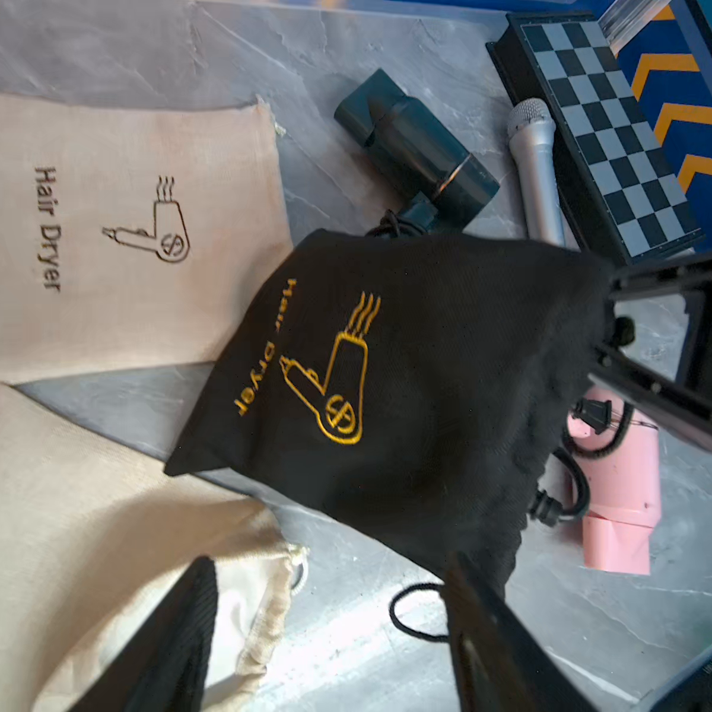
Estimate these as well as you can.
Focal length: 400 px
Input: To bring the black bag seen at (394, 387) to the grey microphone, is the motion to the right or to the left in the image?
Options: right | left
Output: right
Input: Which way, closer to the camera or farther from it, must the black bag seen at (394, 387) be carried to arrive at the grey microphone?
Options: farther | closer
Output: farther
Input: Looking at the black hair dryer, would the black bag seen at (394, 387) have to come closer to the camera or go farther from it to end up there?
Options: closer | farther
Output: farther
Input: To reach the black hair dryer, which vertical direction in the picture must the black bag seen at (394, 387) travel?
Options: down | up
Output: up
